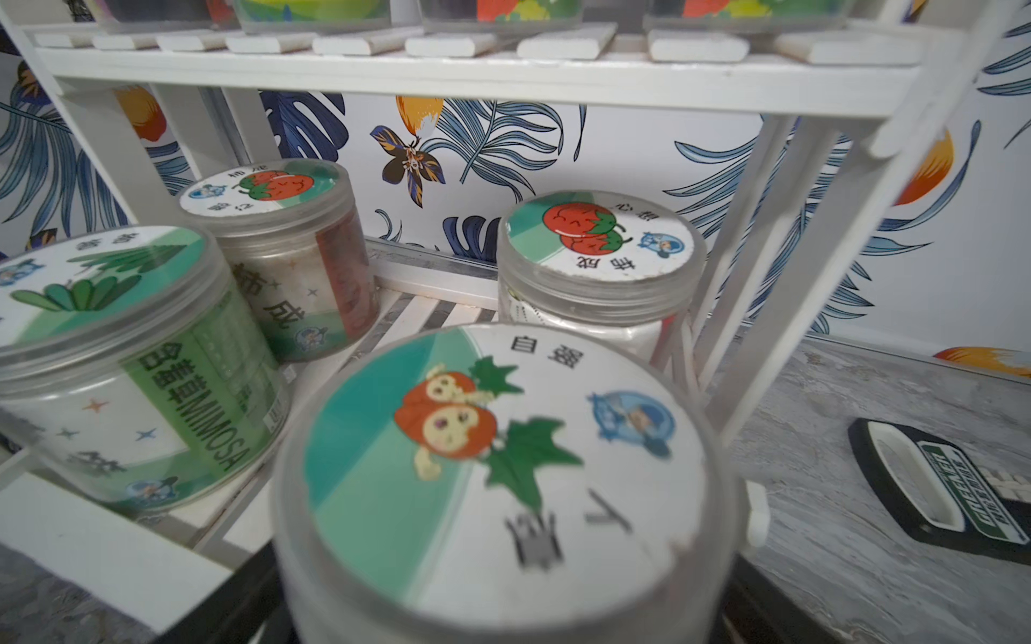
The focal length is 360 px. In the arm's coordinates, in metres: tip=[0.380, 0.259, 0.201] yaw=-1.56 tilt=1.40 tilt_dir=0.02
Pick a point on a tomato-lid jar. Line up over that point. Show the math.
Tomato-lid jar: at (277, 211)
Going straight down, the gripper lands at: (501, 520)
Gap right in the image ≈ -0.106 m
Gap up in the image ≈ 0.115 m
Image right, in the arm's axes = (cos(yaw), sin(yaw)) = (cos(-1.56), sin(-1.56)) = (0.011, -1.000)
Image up, in the arm's axes = (-sin(yaw), cos(yaw)) = (1.000, 0.011)
Move = gap right * image right + gap up * image up = -0.106 * (0.011, -1.000) + 0.115 * (1.000, 0.011) = (0.114, 0.107) m
Target = tip + move = (0.380, 0.259) + (0.114, 0.107) = (0.494, 0.366) m
Length of the move = sqrt(0.114^2 + 0.107^2) = 0.156 m
Lined up to begin with (within 0.02 m)? 0.156 >= 0.02, so no
